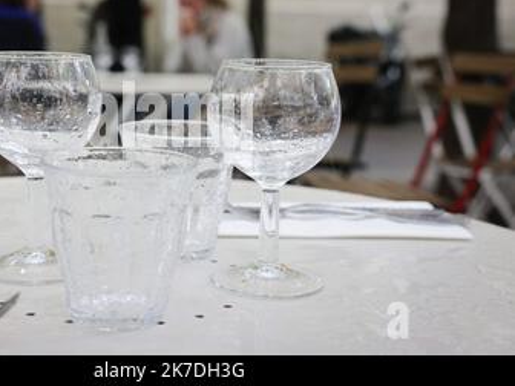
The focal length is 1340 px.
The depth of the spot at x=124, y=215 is 75 cm.
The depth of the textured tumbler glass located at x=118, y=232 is 75 cm.
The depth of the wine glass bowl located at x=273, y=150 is 79 cm.
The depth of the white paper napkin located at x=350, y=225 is 89 cm.
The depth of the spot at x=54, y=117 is 83 cm.
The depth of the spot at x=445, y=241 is 88 cm.
